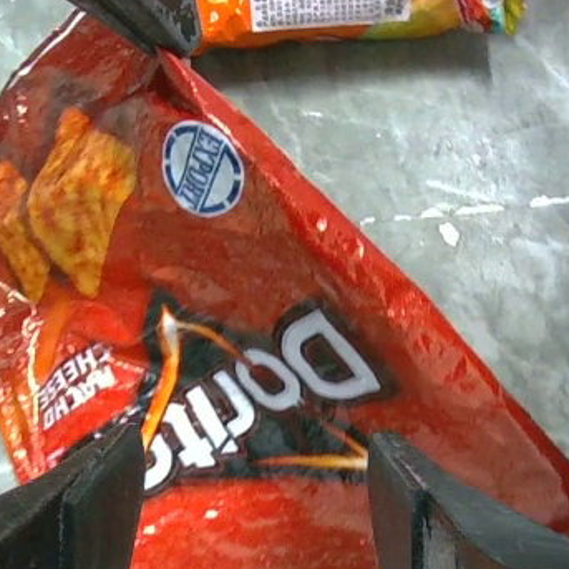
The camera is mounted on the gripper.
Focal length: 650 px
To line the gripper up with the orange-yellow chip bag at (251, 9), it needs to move 0.8 centimeters left.
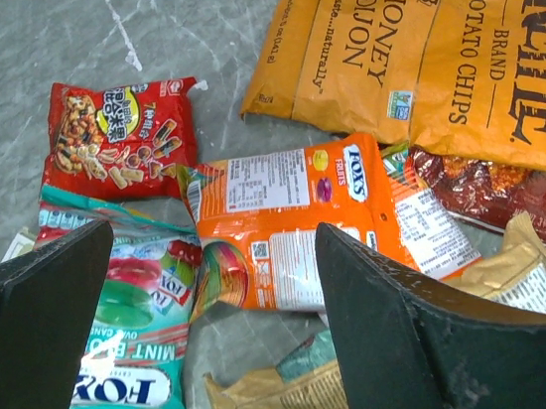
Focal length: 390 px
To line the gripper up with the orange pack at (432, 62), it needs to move 16.6 centimeters right.
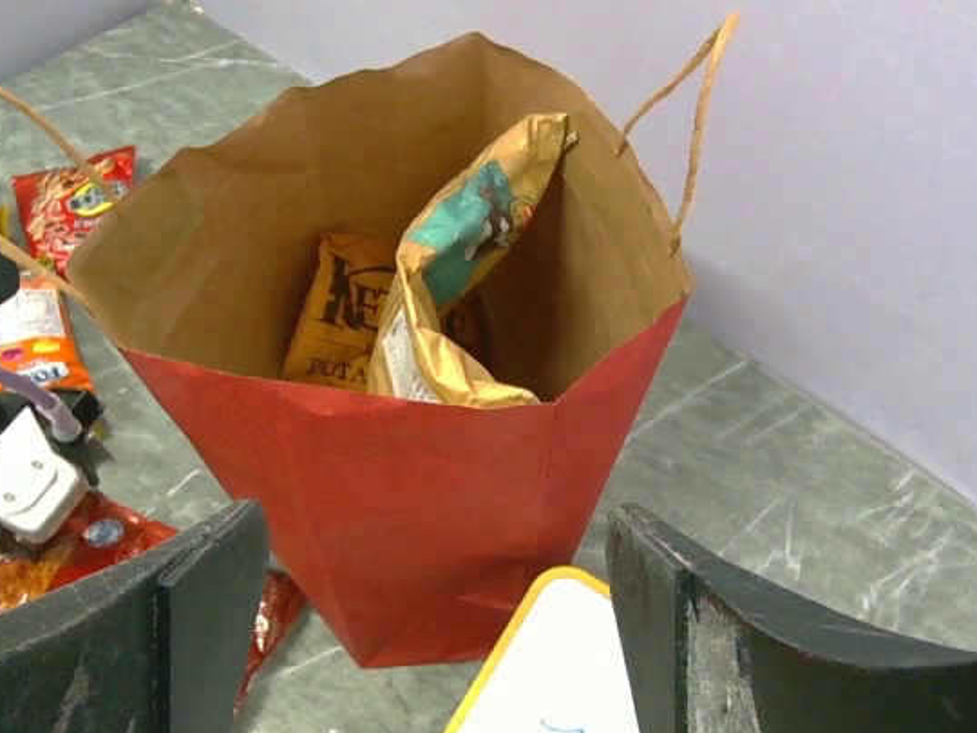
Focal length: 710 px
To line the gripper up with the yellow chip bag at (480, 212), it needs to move 1.0 centimeters right.
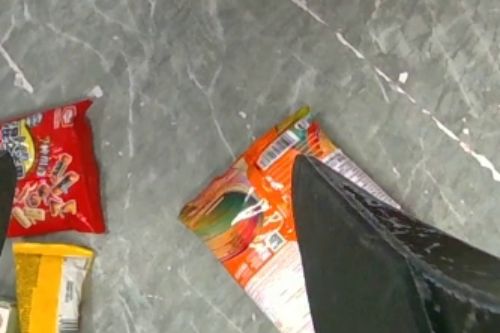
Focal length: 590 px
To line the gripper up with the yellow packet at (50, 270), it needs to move 10.4 centimeters left.
